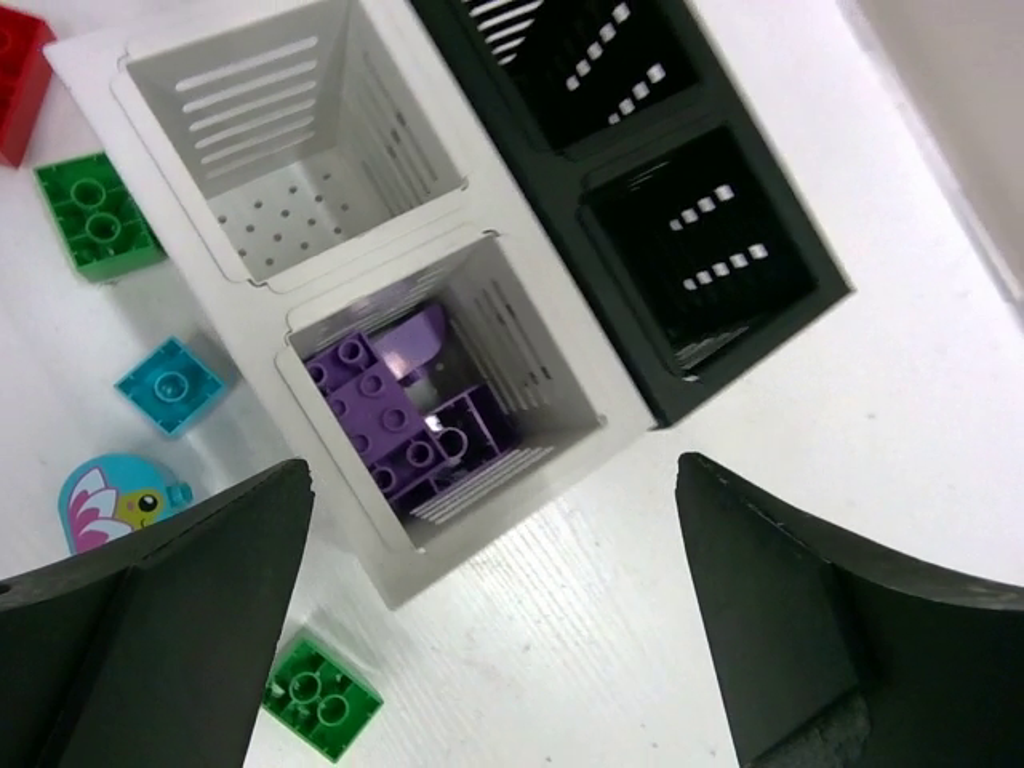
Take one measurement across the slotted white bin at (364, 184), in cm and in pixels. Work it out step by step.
Real size: about 10.6 cm
Opposite edges: (218, 330), (500, 159)
Size in pixels = sqrt((500 - 218)^2 + (330 - 159)^2) = 330 px
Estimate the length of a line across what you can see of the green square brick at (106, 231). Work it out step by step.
Real size: about 5.1 cm
Opposite edges: (75, 159), (124, 272)
Size in pixels = sqrt((124 - 75)^2 + (272 - 159)^2) = 123 px
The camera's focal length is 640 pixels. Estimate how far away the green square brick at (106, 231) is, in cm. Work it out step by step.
Distance = focal length * real size / size in pixels = 640 * 5.1 / 123 = 26.5 cm
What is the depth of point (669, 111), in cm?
23.7
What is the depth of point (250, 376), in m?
0.180
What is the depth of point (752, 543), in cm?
10.1
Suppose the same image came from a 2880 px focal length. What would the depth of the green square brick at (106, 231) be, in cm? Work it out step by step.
Distance = focal length * real size / size in pixels = 2880 * 5.1 / 123 = 119.4 cm
